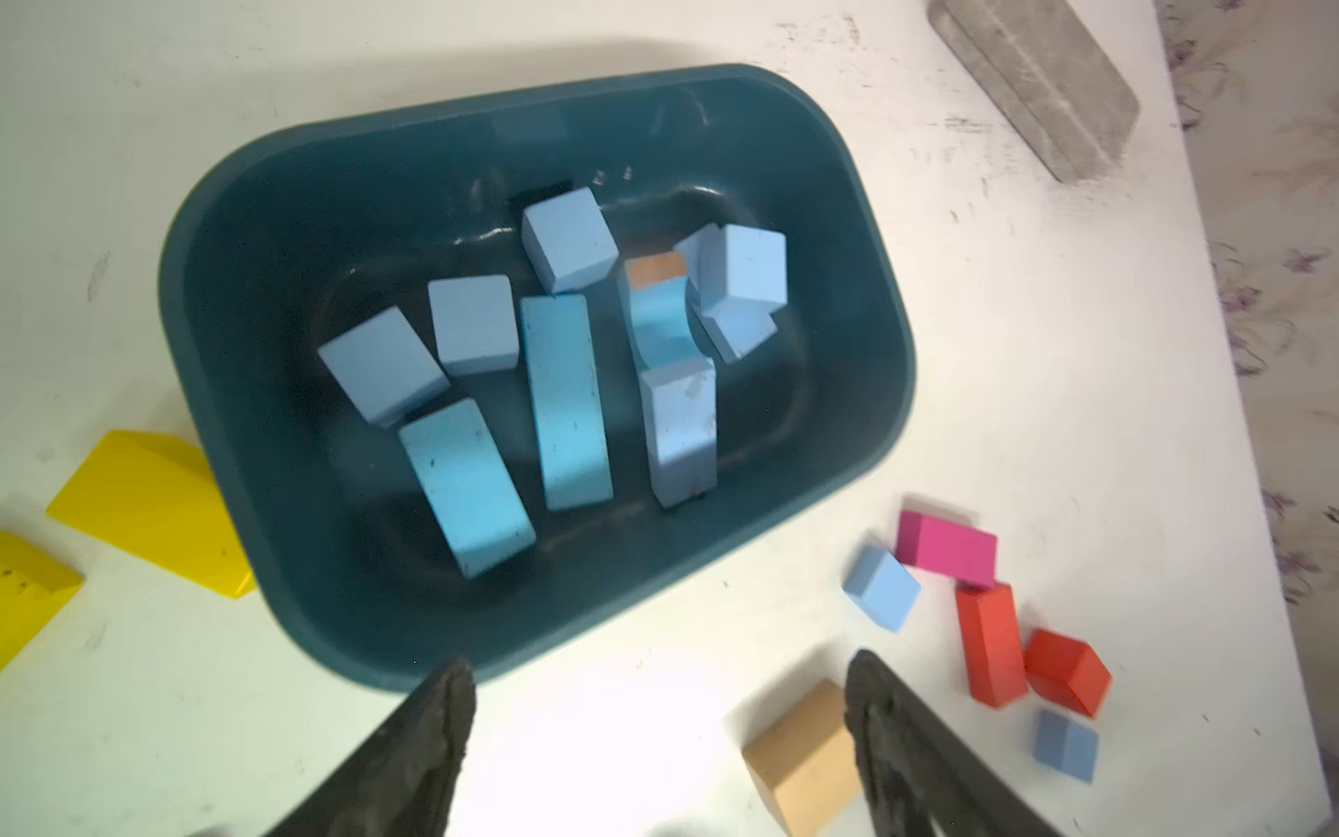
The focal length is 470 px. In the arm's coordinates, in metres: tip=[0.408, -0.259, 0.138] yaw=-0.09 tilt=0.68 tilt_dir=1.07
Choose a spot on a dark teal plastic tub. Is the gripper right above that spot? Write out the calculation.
Dark teal plastic tub: at (238, 217)
Spot straight below the gripper: (604, 603)
Offset right in the picture ≈ -0.109 m
Offset up in the picture ≈ 0.111 m
Picture right, in the arm's axes = (cos(yaw), sin(yaw)) = (cos(-0.09), sin(-0.09)) = (0.996, -0.090)
Picture up, in the arm's axes = (-sin(yaw), cos(yaw)) = (0.090, 0.996)
Move = offset right · picture right + offset up · picture up = -0.109 · (0.996, -0.090) + 0.111 · (0.090, 0.996) = (-0.099, 0.120) m
Goal = tip + move = (0.408, -0.259) + (-0.099, 0.120) = (0.309, -0.139) m
Distance to move = √((-0.099)² + 0.120²) = 0.156 m
Lined up (within 0.02 m)? 0.156 ≥ 0.02, so no
